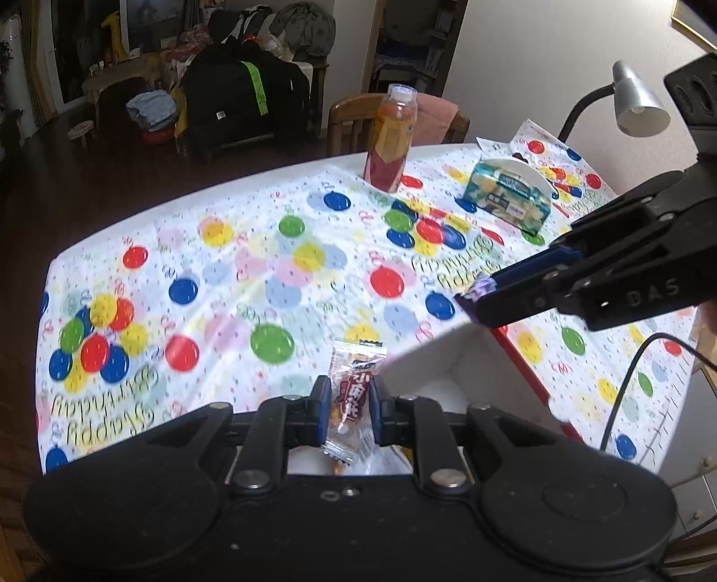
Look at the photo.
Prompt: Of point column 427, row 361 and point column 145, row 71, which sits deeper in the scene? Answer in a sentence.
Response: Point column 145, row 71 is further.

Prompt: Checking: how far is point column 366, row 326 from my camera right now? I need it in centimeters. No need to be exact. Tell me briefly.
Response: Somewhere near 39cm.

Prompt: Which is closest to the camera between point column 145, row 53 and point column 577, row 351? Tell me briefly.
Response: Point column 577, row 351, by the look of it.

Prompt: Based on this photo, what's the distance between point column 145, row 53 and point column 578, row 389? I need it in centimeters. No need to be exact. Answer in a sentence.
Response: It comes to 476cm.

Prompt: Can you see whether point column 578, row 389 or point column 145, row 58 is farther from the camera? Tell me briefly.
Response: Point column 145, row 58, by depth.

Prompt: how far is point column 577, row 351 from point column 145, row 71 in real life
I need it in centimeters. No need to be exact. Tell me briefly.
Response: 356cm

